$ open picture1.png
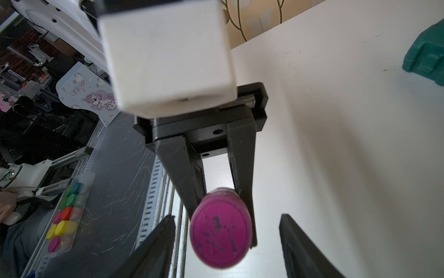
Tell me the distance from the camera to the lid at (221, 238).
0.082 m
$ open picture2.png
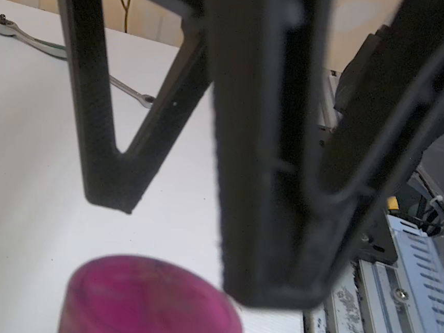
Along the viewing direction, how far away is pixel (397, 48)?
0.073 m
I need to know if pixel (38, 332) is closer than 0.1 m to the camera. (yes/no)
no
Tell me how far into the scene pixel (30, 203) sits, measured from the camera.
0.276 m
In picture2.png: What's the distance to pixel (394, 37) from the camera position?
0.074 m
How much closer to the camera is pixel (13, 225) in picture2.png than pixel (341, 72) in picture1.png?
0.058 m
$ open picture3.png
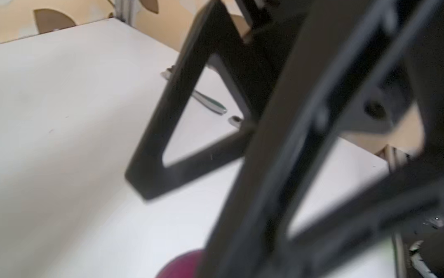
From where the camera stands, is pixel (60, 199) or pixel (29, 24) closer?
pixel (60, 199)
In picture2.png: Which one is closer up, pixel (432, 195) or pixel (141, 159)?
pixel (141, 159)
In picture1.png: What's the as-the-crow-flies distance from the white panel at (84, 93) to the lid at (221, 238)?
0.766 m
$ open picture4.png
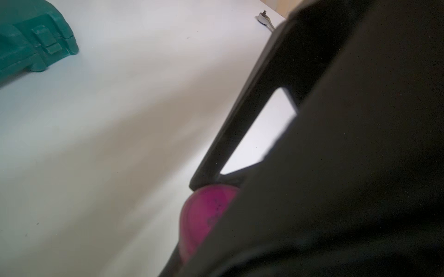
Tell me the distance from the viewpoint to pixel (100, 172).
0.170 m
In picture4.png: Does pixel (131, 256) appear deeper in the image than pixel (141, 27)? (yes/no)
no
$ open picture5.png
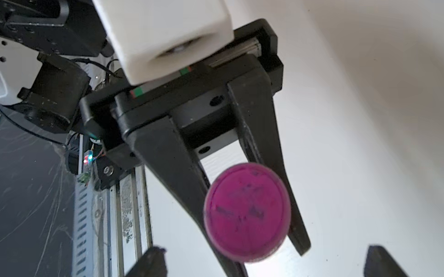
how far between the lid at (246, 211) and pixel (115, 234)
0.358 m
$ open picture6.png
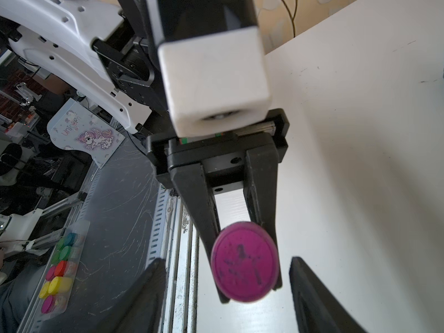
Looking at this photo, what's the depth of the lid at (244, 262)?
0.092 m
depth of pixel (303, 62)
0.429 m
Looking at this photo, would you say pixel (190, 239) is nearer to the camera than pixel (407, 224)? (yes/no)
no
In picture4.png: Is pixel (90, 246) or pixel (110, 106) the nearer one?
pixel (90, 246)
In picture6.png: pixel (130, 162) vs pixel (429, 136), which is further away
pixel (130, 162)
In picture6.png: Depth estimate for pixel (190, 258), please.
0.349 m
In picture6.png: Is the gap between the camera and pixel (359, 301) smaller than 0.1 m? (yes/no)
no
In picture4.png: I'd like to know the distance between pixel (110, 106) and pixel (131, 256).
0.170 m
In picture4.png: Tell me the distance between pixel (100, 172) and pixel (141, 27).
0.273 m
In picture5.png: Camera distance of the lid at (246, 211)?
0.128 m
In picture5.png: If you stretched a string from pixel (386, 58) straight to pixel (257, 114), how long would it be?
0.226 m
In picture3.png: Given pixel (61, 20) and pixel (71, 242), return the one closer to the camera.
pixel (71, 242)
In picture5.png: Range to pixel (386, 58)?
0.300 m
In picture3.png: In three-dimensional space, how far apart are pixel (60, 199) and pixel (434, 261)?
0.461 m
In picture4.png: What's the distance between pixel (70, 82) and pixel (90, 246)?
0.199 m
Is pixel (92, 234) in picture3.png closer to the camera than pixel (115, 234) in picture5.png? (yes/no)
yes
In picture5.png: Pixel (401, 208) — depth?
0.258 m
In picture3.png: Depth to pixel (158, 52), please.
0.623 m
